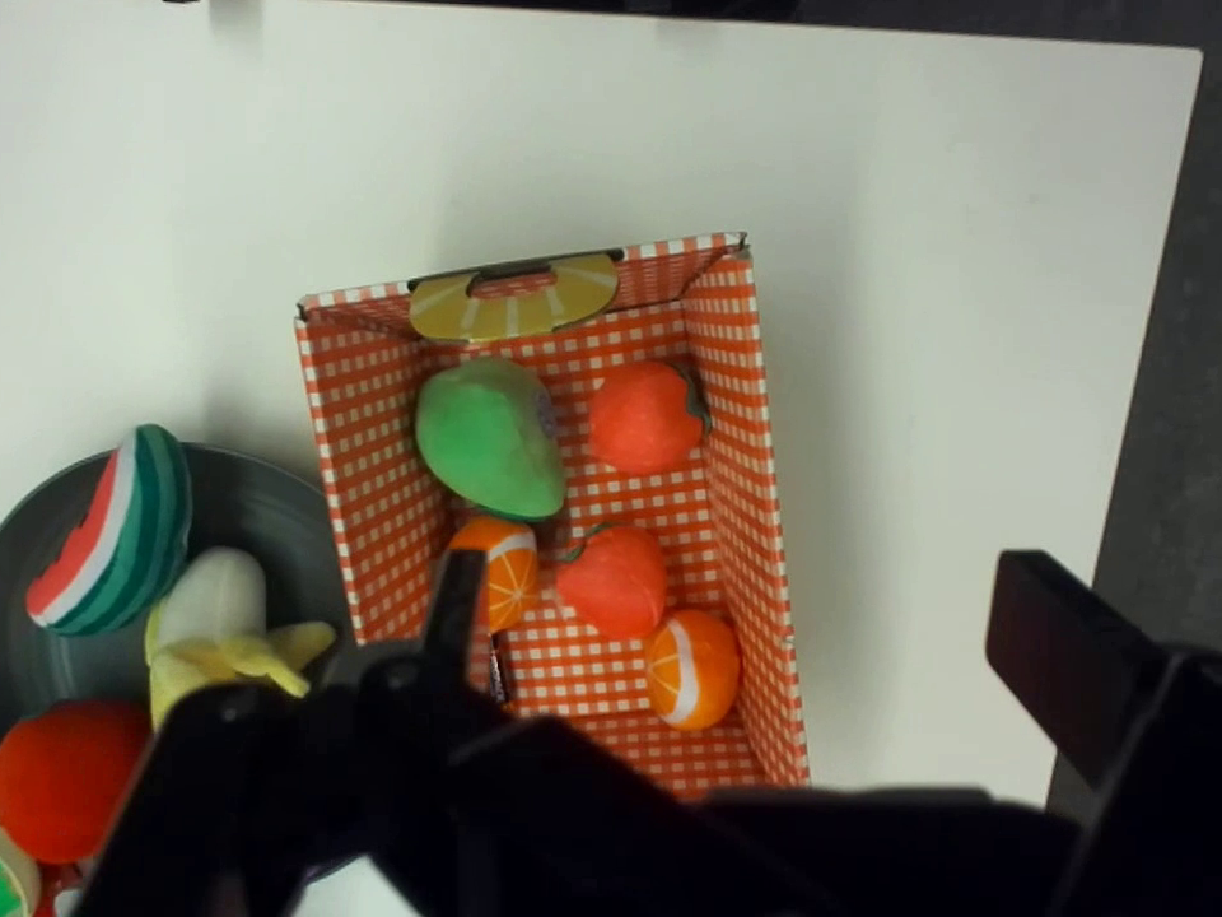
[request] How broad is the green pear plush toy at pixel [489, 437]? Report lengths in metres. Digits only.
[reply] 0.063
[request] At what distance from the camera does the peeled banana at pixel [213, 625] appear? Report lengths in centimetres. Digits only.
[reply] 45.5
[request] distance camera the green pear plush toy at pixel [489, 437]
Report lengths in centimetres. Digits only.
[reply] 40.9
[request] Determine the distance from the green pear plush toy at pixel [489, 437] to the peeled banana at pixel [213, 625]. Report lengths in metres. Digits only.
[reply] 0.171
